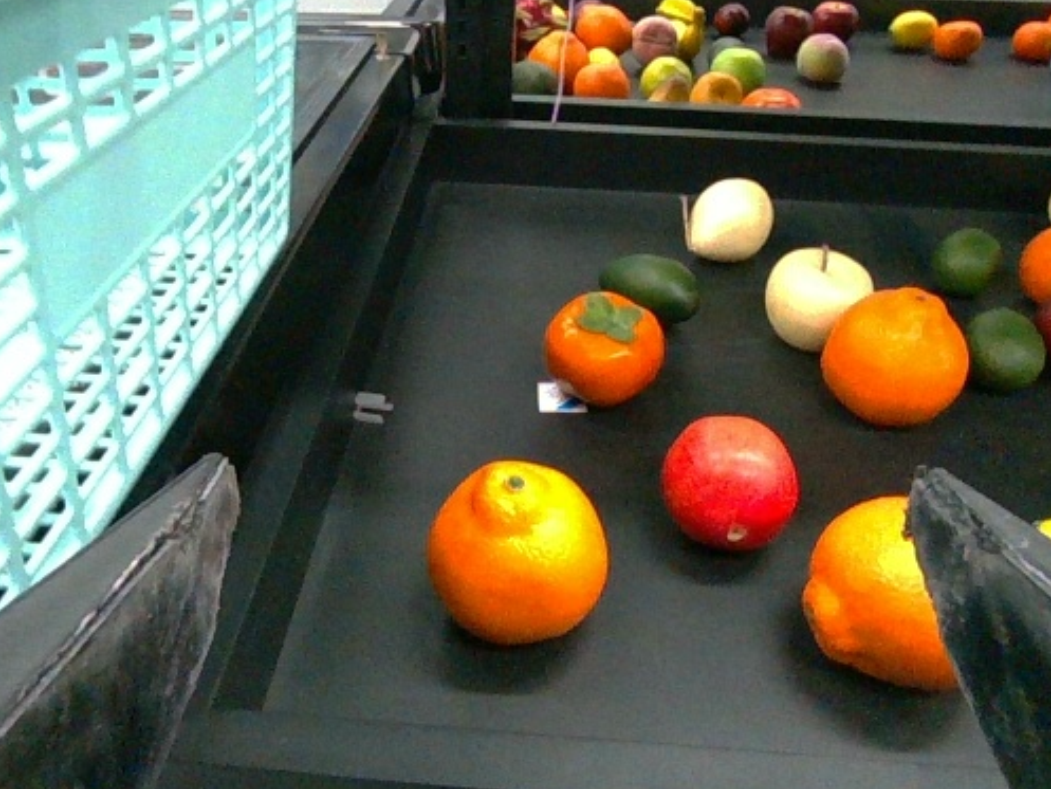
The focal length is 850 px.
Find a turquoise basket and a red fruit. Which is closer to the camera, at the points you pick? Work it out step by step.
Turquoise basket: pixel (32, 218), depth ≈ 23.8 cm
Red fruit: pixel (730, 479), depth ≈ 50.9 cm
Comparison: 23.8 < 50.9
Closer to the camera: turquoise basket
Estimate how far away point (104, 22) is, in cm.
25.5
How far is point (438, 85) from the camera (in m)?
1.089
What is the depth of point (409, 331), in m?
0.743
